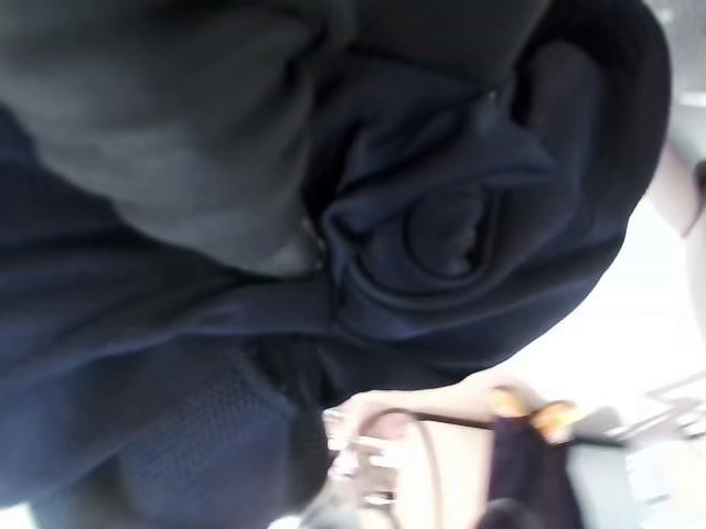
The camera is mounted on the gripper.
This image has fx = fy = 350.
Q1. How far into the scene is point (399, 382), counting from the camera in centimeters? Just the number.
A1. 12

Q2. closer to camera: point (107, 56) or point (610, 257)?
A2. point (107, 56)

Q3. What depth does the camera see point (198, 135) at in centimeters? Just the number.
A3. 9

